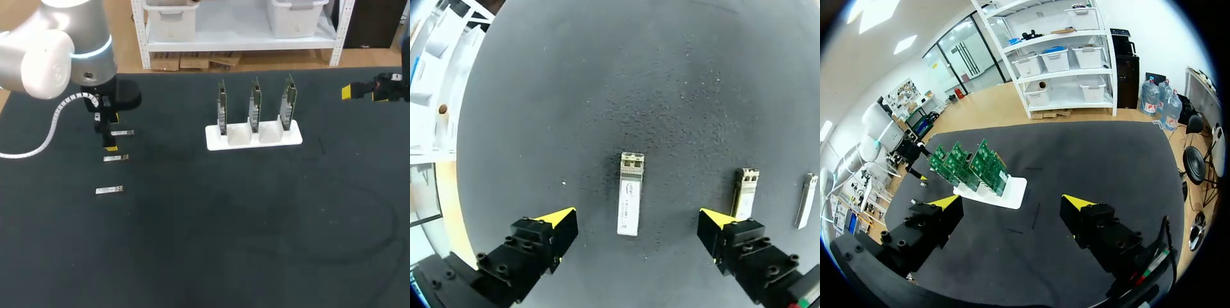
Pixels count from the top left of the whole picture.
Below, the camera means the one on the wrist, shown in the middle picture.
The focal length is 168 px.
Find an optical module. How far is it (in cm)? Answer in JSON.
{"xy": [629, 194], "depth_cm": 10.5}
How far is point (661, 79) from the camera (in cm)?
11.1
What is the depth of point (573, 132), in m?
0.12
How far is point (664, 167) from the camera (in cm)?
11.1
